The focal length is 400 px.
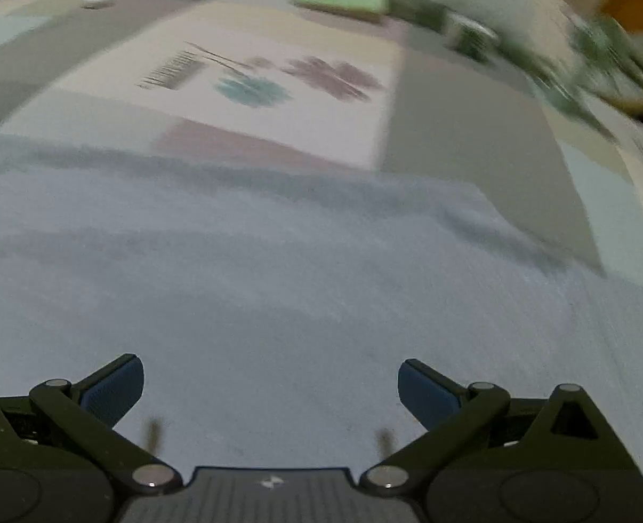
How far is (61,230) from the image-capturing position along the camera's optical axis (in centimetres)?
21.3

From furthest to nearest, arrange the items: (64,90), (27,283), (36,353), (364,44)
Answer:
(364,44)
(64,90)
(27,283)
(36,353)

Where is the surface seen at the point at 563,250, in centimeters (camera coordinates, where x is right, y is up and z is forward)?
(22.2, 1.1, 31.4)

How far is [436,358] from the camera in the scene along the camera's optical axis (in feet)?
0.694

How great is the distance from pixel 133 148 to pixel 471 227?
0.888 ft

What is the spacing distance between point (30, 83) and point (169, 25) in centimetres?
22.7

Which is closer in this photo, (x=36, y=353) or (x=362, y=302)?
(x=36, y=353)

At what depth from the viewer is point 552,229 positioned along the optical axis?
33.0 cm

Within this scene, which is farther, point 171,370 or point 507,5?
point 507,5

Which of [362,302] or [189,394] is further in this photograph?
[362,302]

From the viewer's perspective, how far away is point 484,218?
0.944ft

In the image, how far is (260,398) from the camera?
0.182 m

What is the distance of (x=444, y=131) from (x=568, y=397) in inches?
14.51

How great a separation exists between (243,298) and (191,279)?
32 millimetres

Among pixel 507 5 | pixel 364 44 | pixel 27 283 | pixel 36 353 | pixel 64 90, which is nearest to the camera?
pixel 36 353

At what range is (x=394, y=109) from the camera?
40.7 centimetres

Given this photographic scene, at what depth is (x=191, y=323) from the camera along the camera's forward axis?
0.197 meters

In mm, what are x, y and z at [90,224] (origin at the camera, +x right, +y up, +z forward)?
(-146, 24, 221)

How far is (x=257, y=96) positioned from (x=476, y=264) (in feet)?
0.863

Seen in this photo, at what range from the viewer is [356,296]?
0.228m

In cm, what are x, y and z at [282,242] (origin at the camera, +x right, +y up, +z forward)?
(-2.4, 1.2, 24.2)

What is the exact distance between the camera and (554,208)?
35.5cm

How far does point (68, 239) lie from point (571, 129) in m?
0.678
